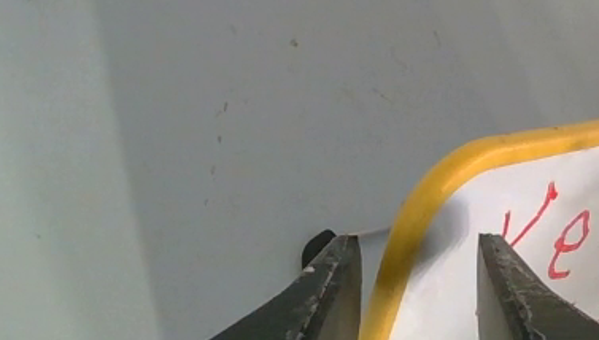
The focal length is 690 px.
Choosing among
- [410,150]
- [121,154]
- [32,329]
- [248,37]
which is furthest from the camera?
[410,150]

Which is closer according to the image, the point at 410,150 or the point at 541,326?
the point at 541,326

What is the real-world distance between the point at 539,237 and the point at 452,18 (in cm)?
27.5

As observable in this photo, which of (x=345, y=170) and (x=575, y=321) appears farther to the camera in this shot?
(x=345, y=170)

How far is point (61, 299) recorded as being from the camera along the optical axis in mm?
265

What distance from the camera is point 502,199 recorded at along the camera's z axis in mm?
156

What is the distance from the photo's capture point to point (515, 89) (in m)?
0.437

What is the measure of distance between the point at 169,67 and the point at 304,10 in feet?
0.282

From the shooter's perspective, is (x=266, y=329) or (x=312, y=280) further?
(x=312, y=280)

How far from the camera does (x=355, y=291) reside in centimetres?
12.9

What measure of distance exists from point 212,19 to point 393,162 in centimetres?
11.6

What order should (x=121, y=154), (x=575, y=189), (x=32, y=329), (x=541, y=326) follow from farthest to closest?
(x=121, y=154), (x=32, y=329), (x=575, y=189), (x=541, y=326)

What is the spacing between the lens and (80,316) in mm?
267

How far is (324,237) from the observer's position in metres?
0.326

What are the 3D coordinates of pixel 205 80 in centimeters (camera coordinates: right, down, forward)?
(-4.1, -4.1, 32.3)

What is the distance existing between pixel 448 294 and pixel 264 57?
0.672 feet

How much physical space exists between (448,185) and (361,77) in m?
0.238

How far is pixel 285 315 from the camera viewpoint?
99mm

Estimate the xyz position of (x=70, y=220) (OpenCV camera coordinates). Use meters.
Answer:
(-0.084, 0.019, 0.276)

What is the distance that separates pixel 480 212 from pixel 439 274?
1.8 centimetres

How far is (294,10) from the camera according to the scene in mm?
361

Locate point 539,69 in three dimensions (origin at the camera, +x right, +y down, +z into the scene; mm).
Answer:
(167, -71, 456)

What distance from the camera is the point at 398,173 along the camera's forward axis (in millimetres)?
363
